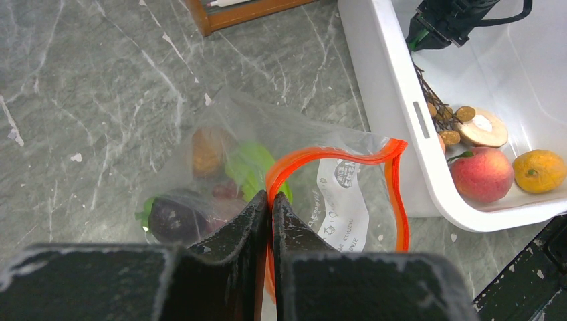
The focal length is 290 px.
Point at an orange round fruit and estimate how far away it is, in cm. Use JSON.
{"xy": [207, 152], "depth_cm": 37.8}
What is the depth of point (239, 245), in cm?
7.7
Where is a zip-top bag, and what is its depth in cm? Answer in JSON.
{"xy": [220, 134], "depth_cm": 38.8}
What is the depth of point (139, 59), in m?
0.403
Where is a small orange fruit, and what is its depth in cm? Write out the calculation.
Position in the image: (539, 170)
Endpoints: (539, 150), (539, 193)
Span in the image = 193 - 150 = 43 px
True span ≈ 6.0 cm
Depth = focal length · true span / span in the image = 290 · 6.0 / 43 = 40.5 cm
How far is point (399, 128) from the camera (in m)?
0.322
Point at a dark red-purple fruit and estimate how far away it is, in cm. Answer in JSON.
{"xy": [170, 215], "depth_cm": 33.7}
